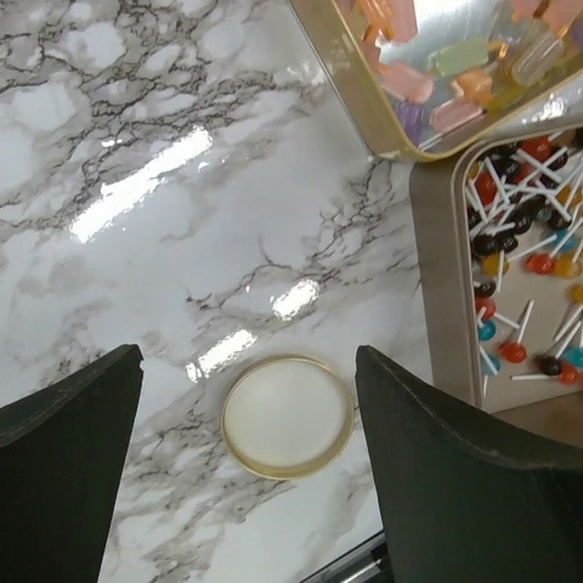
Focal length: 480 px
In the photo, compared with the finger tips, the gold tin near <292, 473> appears lower.
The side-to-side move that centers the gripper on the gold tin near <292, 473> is 0.025 m right.
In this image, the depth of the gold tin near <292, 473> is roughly 0.319 m.
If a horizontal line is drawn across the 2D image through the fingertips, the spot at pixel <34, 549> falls below it.
